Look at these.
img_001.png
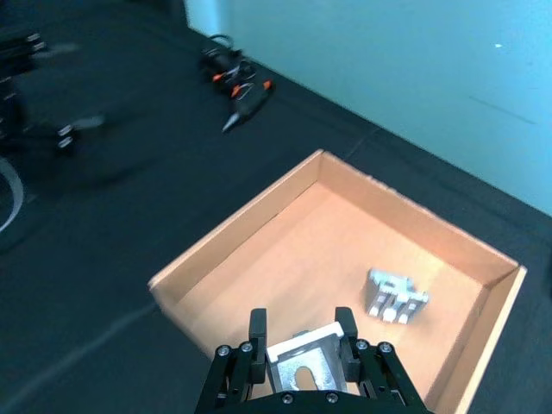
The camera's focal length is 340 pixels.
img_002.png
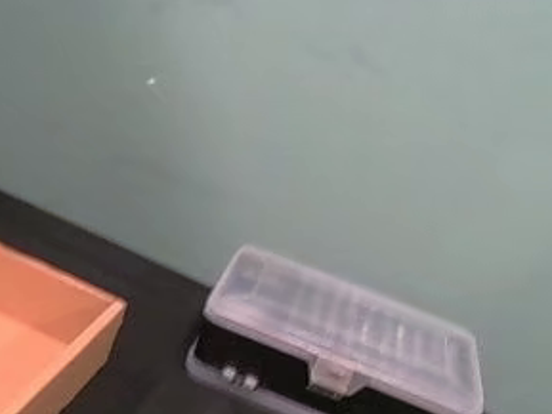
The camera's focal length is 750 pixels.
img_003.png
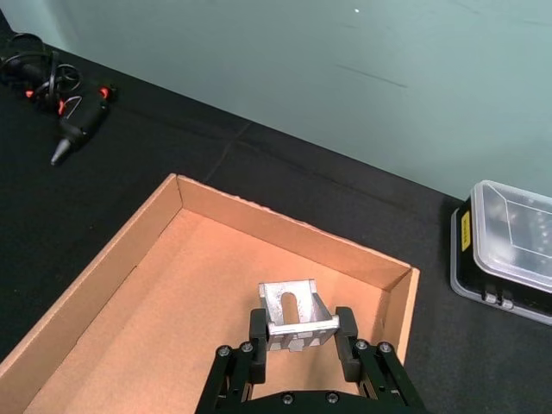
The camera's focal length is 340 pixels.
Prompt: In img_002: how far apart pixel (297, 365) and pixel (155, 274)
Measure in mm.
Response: 148 mm

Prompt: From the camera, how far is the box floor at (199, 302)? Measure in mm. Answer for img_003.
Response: 248 mm

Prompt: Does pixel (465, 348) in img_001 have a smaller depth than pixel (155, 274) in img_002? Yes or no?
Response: yes

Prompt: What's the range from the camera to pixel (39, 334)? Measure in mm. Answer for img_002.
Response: 399 mm

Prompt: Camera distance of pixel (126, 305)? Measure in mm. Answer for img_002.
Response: 461 mm

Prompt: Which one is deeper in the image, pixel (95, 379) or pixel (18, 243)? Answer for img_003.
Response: pixel (18, 243)

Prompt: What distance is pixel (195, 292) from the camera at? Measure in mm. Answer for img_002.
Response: 505 mm

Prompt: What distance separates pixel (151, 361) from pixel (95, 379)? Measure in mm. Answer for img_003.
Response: 34 mm

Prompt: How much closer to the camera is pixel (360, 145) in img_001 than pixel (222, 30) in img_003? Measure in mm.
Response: 221 mm

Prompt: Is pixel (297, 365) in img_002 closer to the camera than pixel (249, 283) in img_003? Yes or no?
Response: no

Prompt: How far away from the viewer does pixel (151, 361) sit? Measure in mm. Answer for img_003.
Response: 219 mm

